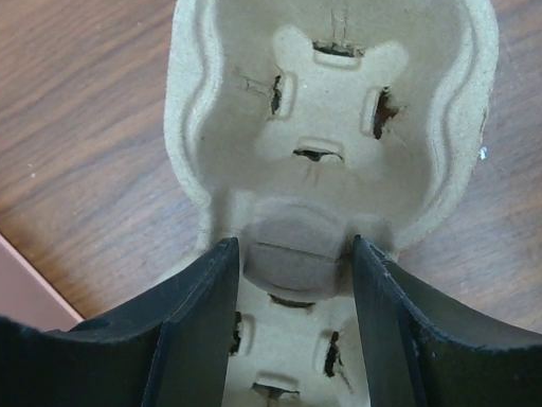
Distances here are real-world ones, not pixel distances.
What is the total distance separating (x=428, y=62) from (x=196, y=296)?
0.368 feet

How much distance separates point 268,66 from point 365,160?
0.176 feet

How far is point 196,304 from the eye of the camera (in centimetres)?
9.0

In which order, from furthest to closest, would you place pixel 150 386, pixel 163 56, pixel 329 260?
pixel 163 56
pixel 329 260
pixel 150 386

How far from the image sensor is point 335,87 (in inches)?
6.54

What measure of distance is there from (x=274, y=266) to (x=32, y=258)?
16.6 cm

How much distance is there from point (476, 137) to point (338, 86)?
6.0cm

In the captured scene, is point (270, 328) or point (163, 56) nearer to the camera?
point (270, 328)

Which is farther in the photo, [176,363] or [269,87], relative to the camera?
[269,87]

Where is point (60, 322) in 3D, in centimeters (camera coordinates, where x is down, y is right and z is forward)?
(6.5, -11.4, 23.4)

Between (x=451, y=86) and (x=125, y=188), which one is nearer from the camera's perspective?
(x=451, y=86)

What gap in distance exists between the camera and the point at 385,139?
165 millimetres

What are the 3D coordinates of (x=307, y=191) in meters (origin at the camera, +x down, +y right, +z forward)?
(-0.004, 0.014, 0.154)

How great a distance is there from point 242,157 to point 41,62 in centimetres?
14.0

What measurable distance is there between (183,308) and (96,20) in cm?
19.0

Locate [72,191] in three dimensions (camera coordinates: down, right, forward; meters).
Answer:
(-0.007, -0.109, 0.235)

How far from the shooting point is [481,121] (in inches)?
5.05

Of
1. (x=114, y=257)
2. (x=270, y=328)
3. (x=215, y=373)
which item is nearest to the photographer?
(x=215, y=373)

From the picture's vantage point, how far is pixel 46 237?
242 millimetres

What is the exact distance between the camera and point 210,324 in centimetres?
10.4

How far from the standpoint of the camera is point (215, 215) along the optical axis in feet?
0.495

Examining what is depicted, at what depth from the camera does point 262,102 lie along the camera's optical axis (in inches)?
6.54

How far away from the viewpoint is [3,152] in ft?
0.783
